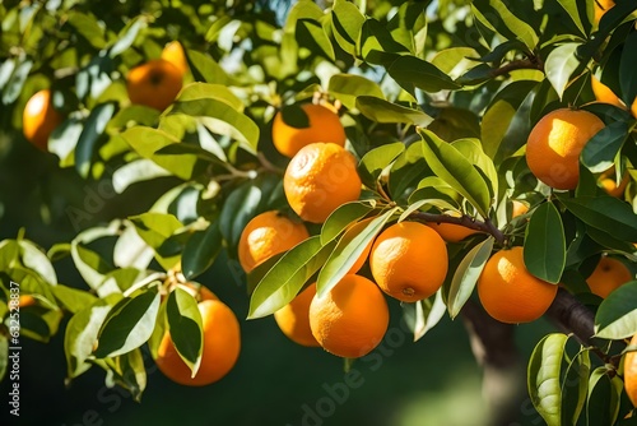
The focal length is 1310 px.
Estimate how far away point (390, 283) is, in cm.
98.6
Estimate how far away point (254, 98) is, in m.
1.317
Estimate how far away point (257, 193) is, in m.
1.201
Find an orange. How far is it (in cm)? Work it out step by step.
Position in the image: (212, 351)
Opposite edges: (173, 380), (236, 318)
Size in the image = sqrt((236 - 173)**2 + (380 - 318)**2) = 88 px
Actual size ~ 7.8 cm
Depth = focal length * actual size / size in the image = 1310 * 7.8 / 88 = 116.1 cm
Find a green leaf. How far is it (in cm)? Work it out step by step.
Position in the image: (221, 119)
Opposite edges: (177, 100), (257, 137)
Size in the image = sqrt((257 - 177)**2 + (137 - 100)**2) = 88 px
Actual size ~ 7.9 cm
Depth = focal length * actual size / size in the image = 1310 * 7.9 / 88 = 117.6 cm
